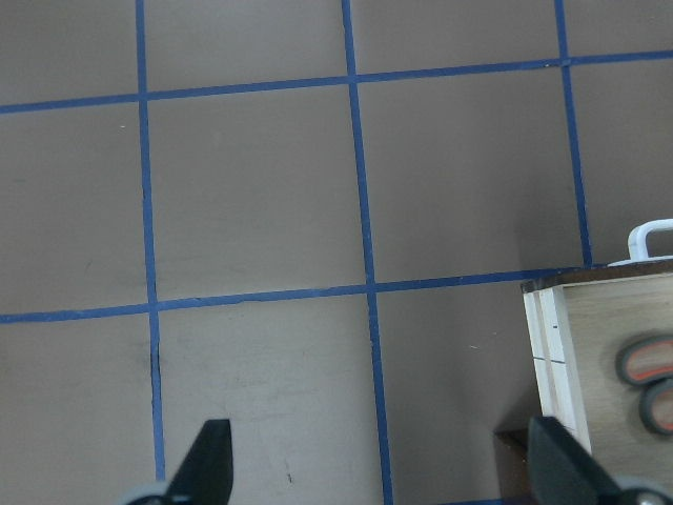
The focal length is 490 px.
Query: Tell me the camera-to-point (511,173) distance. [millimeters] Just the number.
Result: 547
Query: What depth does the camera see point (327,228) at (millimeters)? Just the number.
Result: 543
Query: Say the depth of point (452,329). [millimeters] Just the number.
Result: 532
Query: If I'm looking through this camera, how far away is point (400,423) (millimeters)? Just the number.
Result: 524
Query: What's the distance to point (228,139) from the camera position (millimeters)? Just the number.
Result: 554
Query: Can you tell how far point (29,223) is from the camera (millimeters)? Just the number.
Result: 547
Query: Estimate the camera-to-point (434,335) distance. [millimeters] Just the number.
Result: 532
